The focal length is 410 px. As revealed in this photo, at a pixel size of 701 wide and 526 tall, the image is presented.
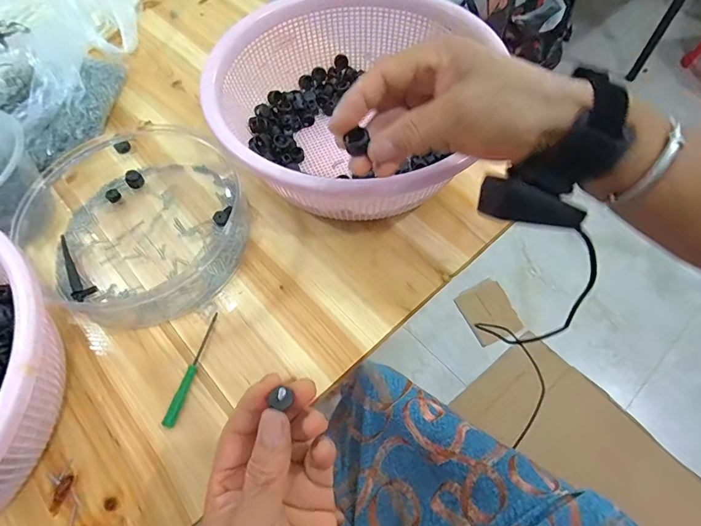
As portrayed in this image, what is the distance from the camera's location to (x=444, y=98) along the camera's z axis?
0.740 feet

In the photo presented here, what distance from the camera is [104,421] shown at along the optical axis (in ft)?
1.083

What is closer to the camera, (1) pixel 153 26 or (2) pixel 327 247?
(2) pixel 327 247

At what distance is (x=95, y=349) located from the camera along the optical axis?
35.9 cm

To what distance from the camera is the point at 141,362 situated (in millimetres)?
354

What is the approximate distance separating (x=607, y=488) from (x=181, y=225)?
1.200 meters

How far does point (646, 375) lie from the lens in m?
1.134

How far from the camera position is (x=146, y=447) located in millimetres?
321

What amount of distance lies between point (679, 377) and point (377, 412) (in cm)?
96.7

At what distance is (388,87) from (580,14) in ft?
6.574

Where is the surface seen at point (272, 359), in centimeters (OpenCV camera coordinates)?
(-6.7, 8.3, 35.0)

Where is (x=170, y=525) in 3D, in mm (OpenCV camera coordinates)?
(-130, 190, 294)

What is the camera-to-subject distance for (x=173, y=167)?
46.1cm

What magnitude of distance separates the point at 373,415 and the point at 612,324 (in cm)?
90.1

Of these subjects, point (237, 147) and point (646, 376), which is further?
point (646, 376)

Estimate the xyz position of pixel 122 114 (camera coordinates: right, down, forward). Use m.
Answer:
(-0.285, -0.186, 0.510)

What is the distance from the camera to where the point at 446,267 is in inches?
15.21

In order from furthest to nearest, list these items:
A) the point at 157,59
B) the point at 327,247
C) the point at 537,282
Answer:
the point at 537,282 > the point at 157,59 > the point at 327,247

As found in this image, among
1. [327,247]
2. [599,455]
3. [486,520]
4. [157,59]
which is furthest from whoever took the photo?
[599,455]

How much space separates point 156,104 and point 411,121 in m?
0.414

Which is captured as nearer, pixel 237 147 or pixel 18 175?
pixel 237 147

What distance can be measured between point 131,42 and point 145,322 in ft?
1.316

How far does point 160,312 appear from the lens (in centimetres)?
37.3
